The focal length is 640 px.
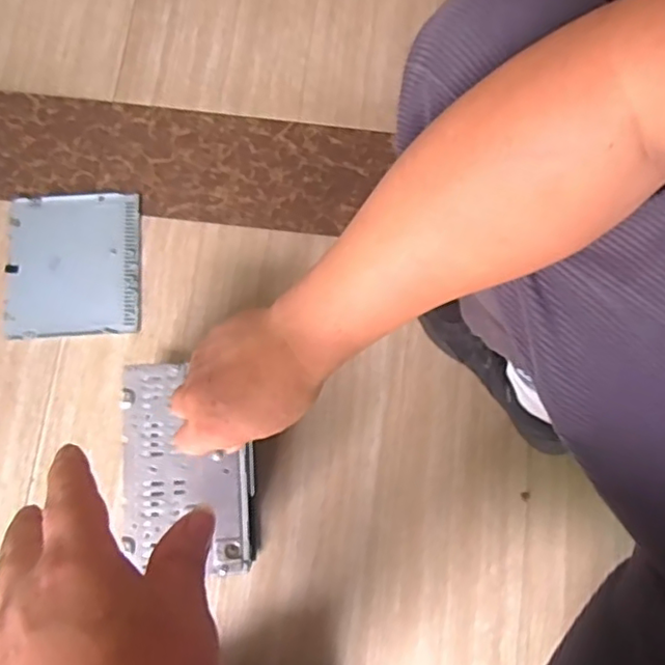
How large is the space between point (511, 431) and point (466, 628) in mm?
219

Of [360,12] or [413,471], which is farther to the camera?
[360,12]

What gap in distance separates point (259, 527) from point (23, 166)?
21.45 inches

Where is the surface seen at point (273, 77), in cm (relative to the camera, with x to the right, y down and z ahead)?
(-7.8, -34.0, 84.9)

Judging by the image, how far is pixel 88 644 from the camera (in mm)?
197

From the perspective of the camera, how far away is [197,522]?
26.9 centimetres

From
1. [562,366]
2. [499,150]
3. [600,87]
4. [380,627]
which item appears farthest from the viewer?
[380,627]

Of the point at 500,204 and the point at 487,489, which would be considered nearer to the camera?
the point at 500,204

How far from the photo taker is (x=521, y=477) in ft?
2.364

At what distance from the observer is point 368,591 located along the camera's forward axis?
70.3cm

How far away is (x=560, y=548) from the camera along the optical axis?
697mm

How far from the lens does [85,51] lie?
2.841 feet

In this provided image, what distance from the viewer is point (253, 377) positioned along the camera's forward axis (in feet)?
1.306

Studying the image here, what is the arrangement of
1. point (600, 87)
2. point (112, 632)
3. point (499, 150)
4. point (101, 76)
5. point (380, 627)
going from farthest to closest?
point (101, 76)
point (380, 627)
point (499, 150)
point (600, 87)
point (112, 632)

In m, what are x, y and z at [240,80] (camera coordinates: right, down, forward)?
(-0.123, -0.336, 0.850)

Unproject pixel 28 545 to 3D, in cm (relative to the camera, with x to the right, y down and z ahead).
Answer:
(-12.2, 8.5, 26.0)

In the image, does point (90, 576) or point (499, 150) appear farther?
point (499, 150)

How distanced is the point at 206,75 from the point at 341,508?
0.584 meters

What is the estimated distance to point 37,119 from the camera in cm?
84.1

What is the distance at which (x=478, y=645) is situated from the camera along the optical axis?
683 mm

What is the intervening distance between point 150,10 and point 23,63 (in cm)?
18.5

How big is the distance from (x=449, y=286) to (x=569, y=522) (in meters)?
0.481

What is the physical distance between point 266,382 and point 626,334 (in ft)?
0.720
